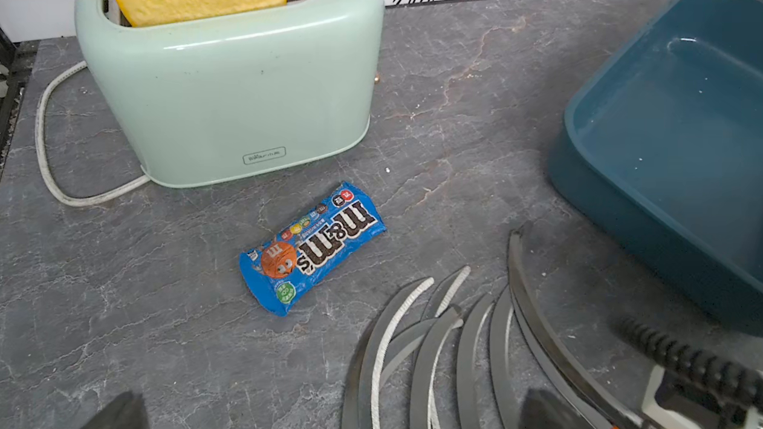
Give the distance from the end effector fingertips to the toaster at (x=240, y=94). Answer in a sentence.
The gap is 240mm.
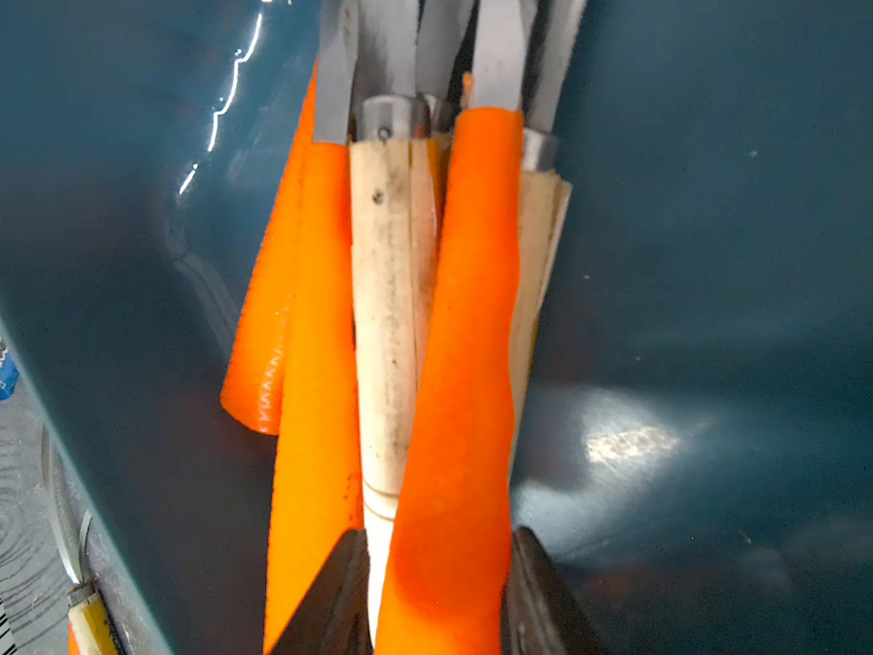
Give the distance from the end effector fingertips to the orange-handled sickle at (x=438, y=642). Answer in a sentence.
The gap is 16mm.
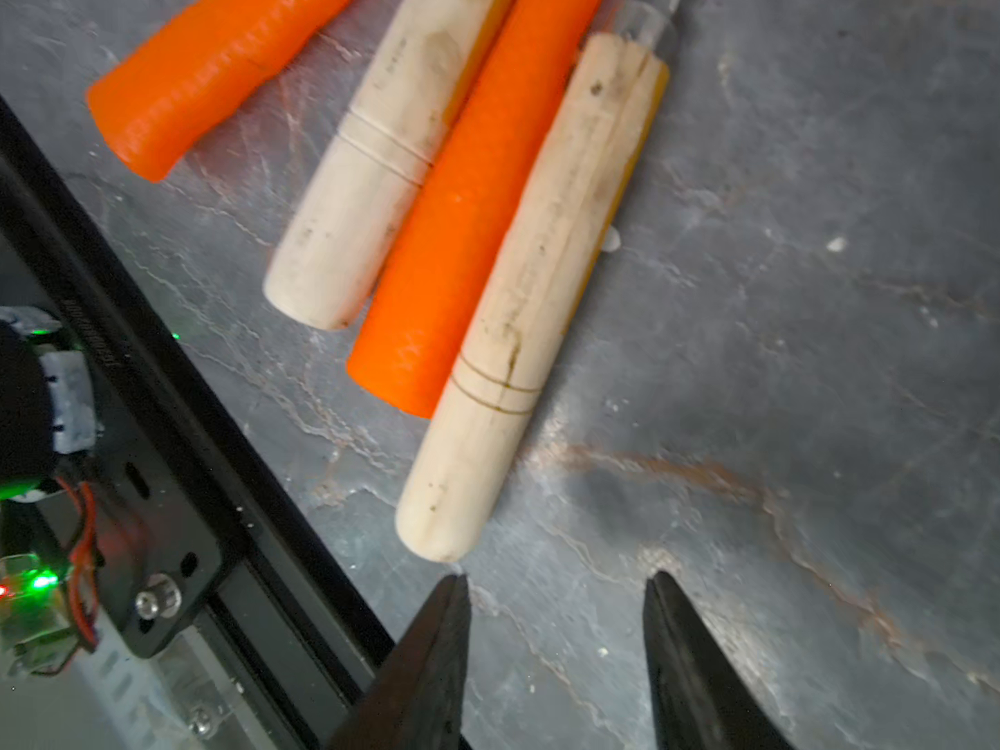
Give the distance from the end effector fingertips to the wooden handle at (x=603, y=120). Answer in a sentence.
The gap is 96mm.
